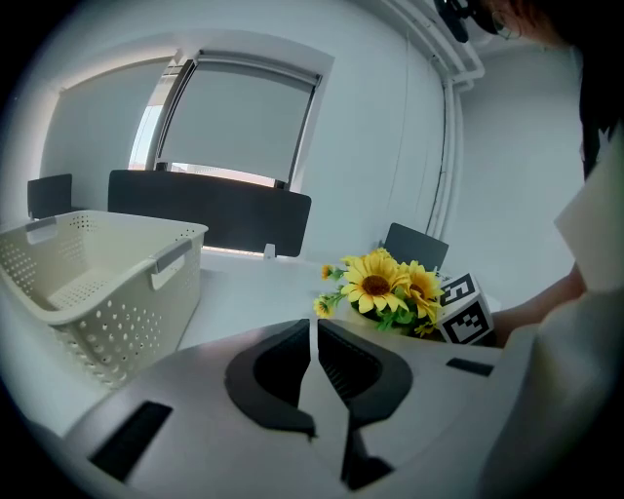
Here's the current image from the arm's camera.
**Looking at this photo, what's the depth of the sunflowers at pixel (379, 284), in cm?**
17.6 cm

**How long would a straight line from the sunflowers at pixel (379, 284) to the spot at (250, 228) be, in cm?**
43.5 cm

**Seen from the camera, which is farther off, the spot at (300, 191) or the spot at (260, 274)?**
the spot at (300, 191)

**hey which is further back, the spot at (367, 160) or the spot at (207, 300)**
the spot at (367, 160)

**Say whether the spot at (250, 228) is located less than 100 cm from the camera that shot this.**
yes

**I want the one farther from the camera, the spot at (360, 270) or the spot at (226, 130).**
the spot at (226, 130)

